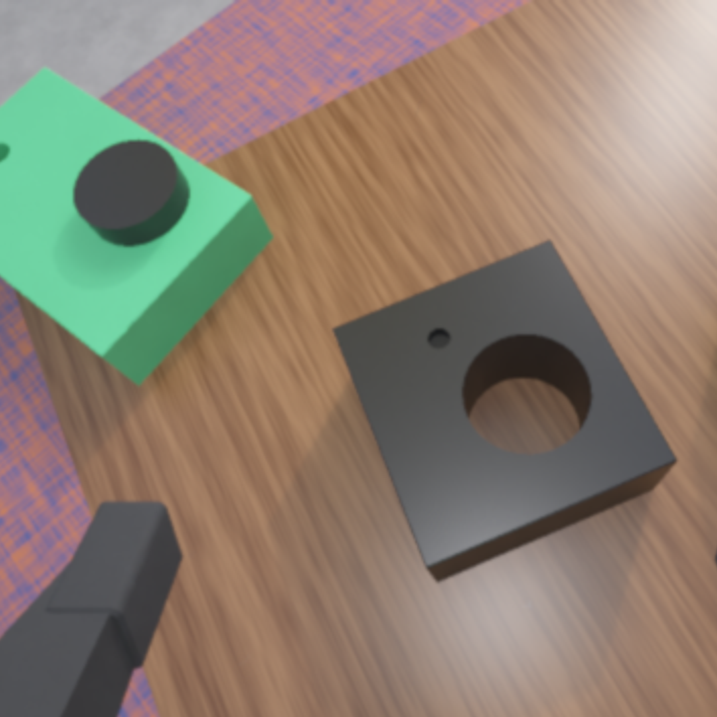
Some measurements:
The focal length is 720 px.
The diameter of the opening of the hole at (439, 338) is 0.7cm.
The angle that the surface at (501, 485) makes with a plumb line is 90°.
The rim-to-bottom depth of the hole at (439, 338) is 0.5cm.
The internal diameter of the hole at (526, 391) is 3.6cm.
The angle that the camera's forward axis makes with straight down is 26°.
